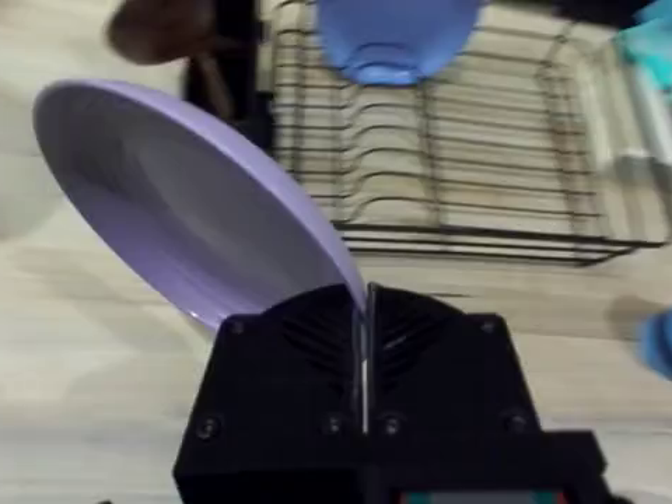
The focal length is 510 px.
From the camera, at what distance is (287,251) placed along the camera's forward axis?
21.0 cm

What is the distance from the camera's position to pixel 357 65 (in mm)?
565

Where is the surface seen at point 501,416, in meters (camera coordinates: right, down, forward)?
(0.039, 0.038, 0.118)

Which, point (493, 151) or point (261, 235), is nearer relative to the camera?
point (261, 235)

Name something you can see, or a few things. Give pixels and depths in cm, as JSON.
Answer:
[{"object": "rack", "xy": [462, 154], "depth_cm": 56.9}]

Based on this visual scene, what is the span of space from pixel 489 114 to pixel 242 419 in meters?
0.555

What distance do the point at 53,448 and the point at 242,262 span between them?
0.905ft

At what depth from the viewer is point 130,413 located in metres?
0.412

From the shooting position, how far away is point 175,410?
419 millimetres

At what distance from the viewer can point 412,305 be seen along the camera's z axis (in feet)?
0.534

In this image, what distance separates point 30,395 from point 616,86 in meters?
0.683

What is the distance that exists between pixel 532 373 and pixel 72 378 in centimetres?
40.3

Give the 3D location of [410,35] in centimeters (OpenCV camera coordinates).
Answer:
(8.2, -23.7, 55.4)

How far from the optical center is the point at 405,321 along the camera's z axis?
0.510ft

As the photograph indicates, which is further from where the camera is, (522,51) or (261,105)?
(522,51)

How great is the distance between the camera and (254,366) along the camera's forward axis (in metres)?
0.141

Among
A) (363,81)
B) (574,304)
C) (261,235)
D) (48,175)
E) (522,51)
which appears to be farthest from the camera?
(522,51)

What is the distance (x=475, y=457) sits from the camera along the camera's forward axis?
107 millimetres
